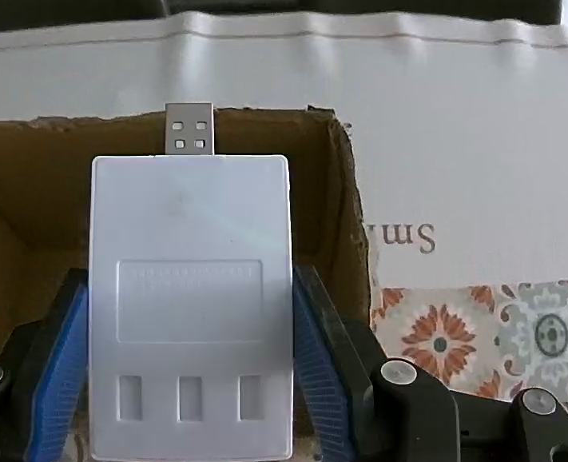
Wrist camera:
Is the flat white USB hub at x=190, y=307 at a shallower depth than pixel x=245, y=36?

yes

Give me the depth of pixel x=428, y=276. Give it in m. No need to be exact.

0.35 m

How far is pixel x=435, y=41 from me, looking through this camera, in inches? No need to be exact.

18 in

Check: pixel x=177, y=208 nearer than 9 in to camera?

yes

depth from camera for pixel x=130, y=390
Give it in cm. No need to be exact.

10 cm

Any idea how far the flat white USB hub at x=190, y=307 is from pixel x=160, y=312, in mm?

7 mm

